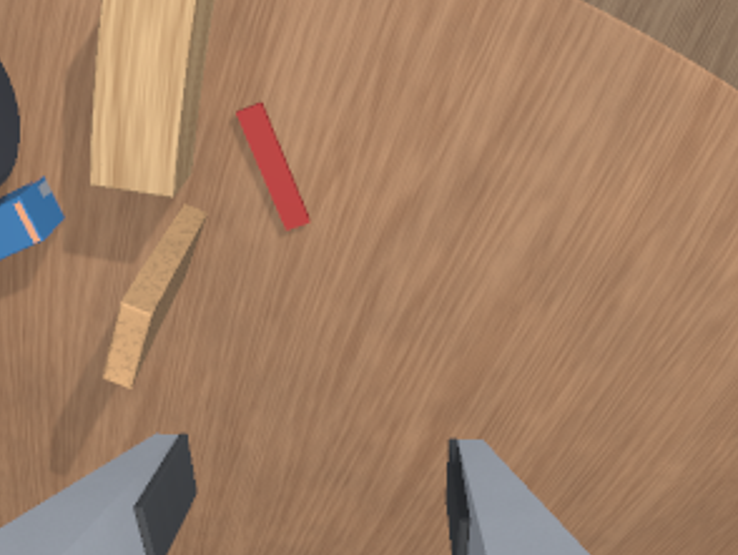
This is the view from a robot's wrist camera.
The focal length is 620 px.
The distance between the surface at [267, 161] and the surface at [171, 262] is 6.6 cm.
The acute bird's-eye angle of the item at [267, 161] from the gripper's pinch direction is 73 deg.
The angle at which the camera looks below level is 61 deg.
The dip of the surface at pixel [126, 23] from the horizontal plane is 0 deg.
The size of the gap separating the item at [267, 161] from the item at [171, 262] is 3.3 cm.
